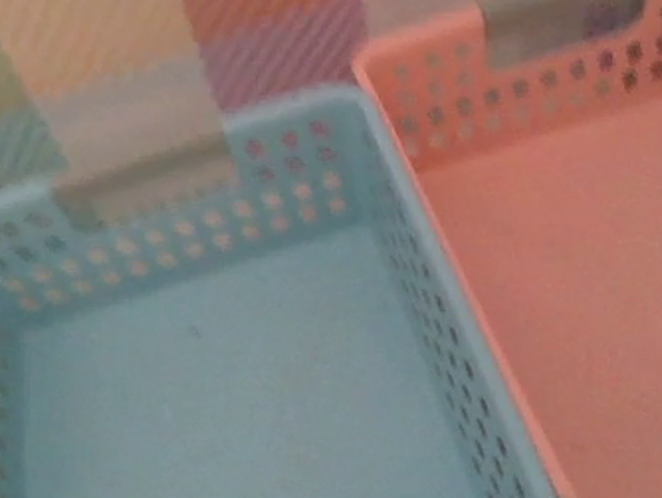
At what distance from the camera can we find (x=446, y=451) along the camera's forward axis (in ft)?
1.049

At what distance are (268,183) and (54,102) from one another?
0.123 meters

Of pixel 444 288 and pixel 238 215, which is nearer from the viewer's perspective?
pixel 444 288

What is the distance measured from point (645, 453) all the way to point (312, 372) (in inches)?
5.62

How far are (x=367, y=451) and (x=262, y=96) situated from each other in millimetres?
205

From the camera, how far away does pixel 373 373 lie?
34.8 cm

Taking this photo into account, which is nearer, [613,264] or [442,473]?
[442,473]

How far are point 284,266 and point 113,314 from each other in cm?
9.1

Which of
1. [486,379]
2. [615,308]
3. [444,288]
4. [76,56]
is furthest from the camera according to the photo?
[76,56]

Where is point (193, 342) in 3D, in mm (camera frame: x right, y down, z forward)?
(-67, 45, 373)

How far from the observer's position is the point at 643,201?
39.7 centimetres

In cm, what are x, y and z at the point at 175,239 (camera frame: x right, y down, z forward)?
(-7.6, -0.5, 37.8)

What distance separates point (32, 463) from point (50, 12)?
209 mm

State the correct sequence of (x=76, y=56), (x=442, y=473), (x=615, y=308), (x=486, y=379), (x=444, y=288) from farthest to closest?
1. (x=76, y=56)
2. (x=615, y=308)
3. (x=442, y=473)
4. (x=444, y=288)
5. (x=486, y=379)

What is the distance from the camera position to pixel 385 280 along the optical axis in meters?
0.380

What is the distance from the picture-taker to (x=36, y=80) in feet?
1.268

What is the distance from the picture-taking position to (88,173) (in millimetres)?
345

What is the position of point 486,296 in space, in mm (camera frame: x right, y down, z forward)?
(72, 23, 370)

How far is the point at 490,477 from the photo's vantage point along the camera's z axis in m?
0.275

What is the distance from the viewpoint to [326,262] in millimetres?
393

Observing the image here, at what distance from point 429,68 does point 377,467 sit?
18.7 cm

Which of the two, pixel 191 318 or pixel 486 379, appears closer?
pixel 486 379

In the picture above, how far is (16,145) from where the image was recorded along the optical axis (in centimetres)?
40.7
